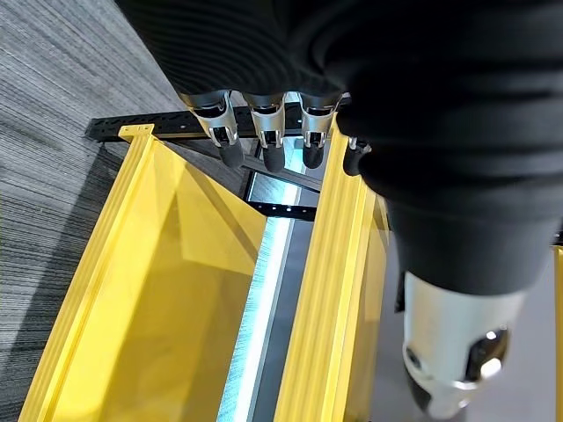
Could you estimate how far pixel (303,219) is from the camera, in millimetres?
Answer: 808 millimetres
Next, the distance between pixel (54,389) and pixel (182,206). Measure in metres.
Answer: 0.297 metres
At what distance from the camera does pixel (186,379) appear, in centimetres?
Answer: 49.8 centimetres
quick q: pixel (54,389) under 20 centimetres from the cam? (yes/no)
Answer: No
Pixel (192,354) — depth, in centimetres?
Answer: 50.9 centimetres
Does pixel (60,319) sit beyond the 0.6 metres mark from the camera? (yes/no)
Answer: No
